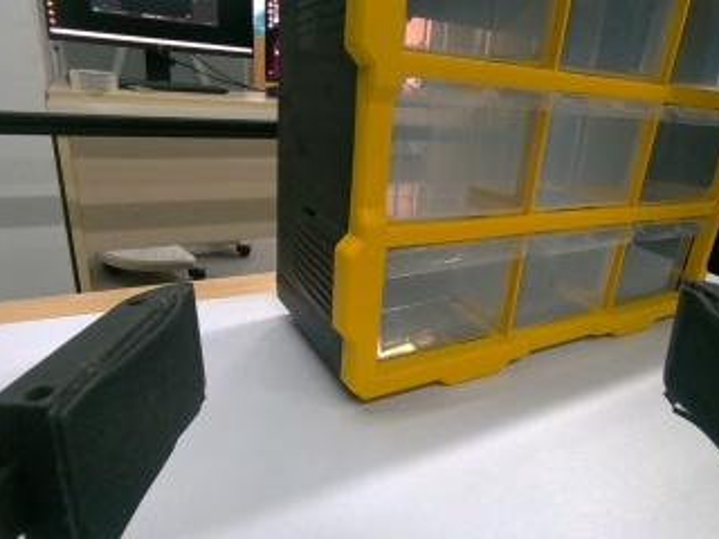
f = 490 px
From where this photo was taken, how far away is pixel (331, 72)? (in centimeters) ~27.6cm
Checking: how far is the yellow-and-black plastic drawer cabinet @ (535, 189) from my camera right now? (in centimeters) ~32.6cm
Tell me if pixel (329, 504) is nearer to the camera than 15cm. no
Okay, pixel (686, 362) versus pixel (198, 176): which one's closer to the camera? pixel (686, 362)
